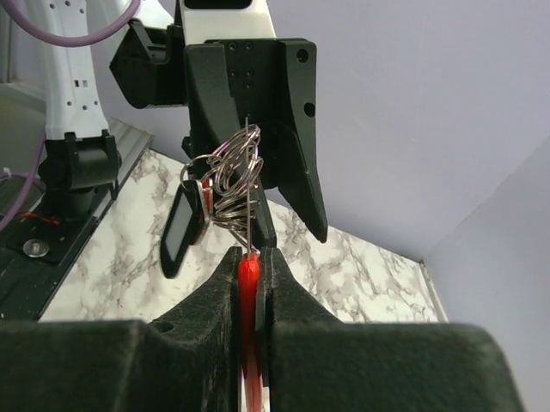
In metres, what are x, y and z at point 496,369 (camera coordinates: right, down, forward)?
(0.019, 0.014, 0.032)

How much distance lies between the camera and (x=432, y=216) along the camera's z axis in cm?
90.4

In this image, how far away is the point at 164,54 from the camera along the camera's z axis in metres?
0.328

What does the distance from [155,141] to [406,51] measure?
0.538 m

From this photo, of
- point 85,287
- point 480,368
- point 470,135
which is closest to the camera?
point 480,368

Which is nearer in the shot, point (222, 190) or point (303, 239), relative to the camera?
point (222, 190)

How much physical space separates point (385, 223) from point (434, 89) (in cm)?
33.7

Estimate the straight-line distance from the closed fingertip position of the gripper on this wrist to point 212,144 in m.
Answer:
0.083

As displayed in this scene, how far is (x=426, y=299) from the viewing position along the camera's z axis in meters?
0.841

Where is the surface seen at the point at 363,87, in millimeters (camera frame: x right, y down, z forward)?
(173, -229, 724)

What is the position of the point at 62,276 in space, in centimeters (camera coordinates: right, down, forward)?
(-28.1, 9.4, 48.6)

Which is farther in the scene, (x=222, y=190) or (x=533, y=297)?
(x=533, y=297)

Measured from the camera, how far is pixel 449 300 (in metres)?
0.851

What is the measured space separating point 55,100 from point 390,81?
568 millimetres

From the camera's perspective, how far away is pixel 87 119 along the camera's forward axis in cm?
46.9

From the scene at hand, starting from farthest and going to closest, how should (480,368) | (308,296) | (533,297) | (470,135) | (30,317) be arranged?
(470,135)
(533,297)
(30,317)
(308,296)
(480,368)

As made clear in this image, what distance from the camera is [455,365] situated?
0.104ft

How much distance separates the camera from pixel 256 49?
225 millimetres

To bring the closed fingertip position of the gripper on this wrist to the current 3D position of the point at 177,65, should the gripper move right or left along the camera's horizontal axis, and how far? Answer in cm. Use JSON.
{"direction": "left", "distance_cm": 7.5}

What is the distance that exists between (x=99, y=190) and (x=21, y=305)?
21.9 centimetres

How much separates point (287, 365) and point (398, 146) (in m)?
0.818

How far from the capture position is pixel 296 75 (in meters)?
0.224

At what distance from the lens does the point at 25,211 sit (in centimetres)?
51.9

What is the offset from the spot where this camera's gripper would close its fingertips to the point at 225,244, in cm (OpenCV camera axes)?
(-8.1, 4.9, 52.2)

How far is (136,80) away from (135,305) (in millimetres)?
313

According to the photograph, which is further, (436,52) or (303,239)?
(303,239)

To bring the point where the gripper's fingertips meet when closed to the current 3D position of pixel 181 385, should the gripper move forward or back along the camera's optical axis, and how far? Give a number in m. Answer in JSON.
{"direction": "back", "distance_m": 0.101}
